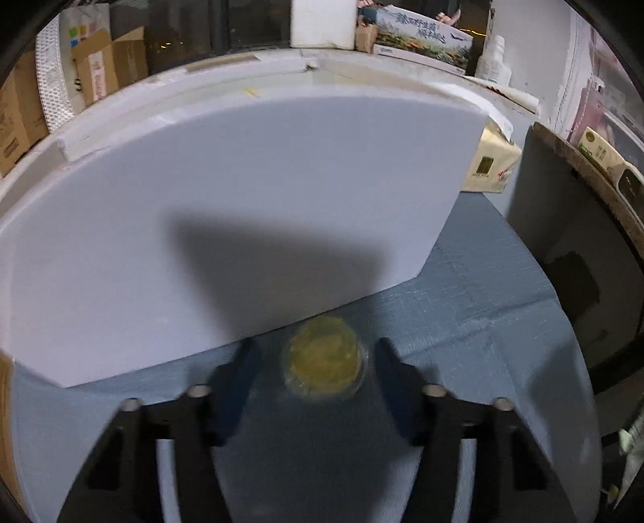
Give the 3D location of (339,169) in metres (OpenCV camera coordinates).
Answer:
(0.007, -0.033, 0.070)

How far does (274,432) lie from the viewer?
0.105 m

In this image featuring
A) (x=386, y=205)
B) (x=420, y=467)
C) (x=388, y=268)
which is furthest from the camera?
(x=388, y=268)

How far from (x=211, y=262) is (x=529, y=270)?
0.266 metres

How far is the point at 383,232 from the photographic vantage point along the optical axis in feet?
0.343

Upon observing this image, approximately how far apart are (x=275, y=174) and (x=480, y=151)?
24.2 cm

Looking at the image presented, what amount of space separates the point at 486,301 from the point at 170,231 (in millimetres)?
196

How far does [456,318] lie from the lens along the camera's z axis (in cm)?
14.6

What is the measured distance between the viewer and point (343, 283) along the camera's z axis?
125 mm

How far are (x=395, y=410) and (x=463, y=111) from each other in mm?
114

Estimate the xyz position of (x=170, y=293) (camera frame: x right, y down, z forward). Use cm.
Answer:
(-5.4, 0.5, 7.9)

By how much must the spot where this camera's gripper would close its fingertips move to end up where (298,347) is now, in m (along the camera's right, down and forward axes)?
(-0.009, 0.001, -0.005)

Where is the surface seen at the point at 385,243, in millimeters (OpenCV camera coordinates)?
(32, -16, 112)

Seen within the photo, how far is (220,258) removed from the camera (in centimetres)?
7.8

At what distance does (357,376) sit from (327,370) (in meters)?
0.018

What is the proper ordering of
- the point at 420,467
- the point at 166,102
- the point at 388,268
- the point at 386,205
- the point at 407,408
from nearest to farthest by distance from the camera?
1. the point at 420,467
2. the point at 407,408
3. the point at 386,205
4. the point at 388,268
5. the point at 166,102

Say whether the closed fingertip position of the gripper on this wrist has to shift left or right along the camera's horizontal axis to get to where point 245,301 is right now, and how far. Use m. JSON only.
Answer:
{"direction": "left", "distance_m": 0.031}

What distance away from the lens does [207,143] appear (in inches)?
1.85

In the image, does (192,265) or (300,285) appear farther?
(300,285)

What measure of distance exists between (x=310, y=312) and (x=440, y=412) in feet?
0.290

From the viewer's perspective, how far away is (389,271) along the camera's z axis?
0.449 ft

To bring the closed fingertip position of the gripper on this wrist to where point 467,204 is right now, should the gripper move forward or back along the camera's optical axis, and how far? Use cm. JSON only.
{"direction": "forward", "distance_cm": 9.6}

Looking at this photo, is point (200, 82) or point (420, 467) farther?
point (200, 82)

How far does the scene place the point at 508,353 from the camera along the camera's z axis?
0.426ft

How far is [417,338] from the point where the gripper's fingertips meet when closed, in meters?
0.061

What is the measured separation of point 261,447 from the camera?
0.326 ft
